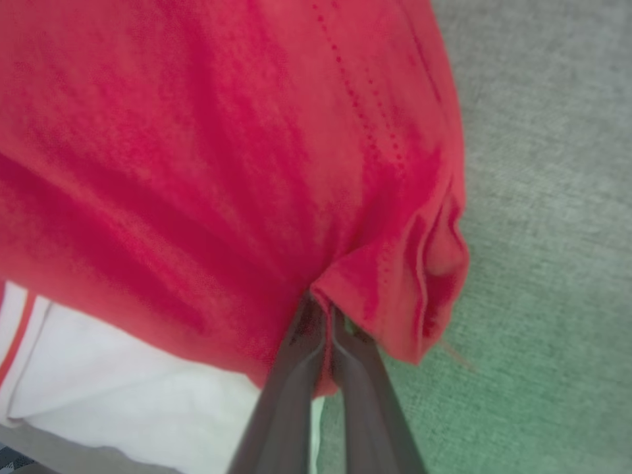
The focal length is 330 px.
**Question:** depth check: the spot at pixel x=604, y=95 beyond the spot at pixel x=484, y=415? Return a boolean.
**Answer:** False

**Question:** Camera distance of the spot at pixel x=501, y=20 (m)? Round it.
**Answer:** Somewhere near 0.07 m.

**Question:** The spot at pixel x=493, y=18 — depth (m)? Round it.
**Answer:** It's roughly 0.07 m from the lens.

